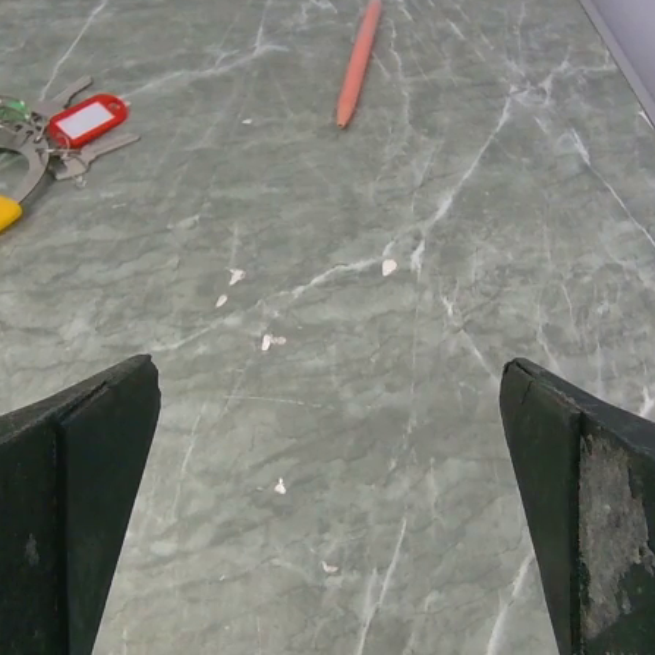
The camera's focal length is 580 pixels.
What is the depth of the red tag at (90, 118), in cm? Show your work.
Physical size ≈ 4.6 cm
Endpoints: (54, 138), (121, 102)
Size in the image = √((121 − 54)² + (138 − 102)²) = 76 px
Distance = focal length × physical size ÷ size in the image = 580 × 4.6 ÷ 76 = 35.1 cm
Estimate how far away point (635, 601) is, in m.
0.080
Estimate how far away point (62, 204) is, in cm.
30.5
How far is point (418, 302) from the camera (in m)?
0.289
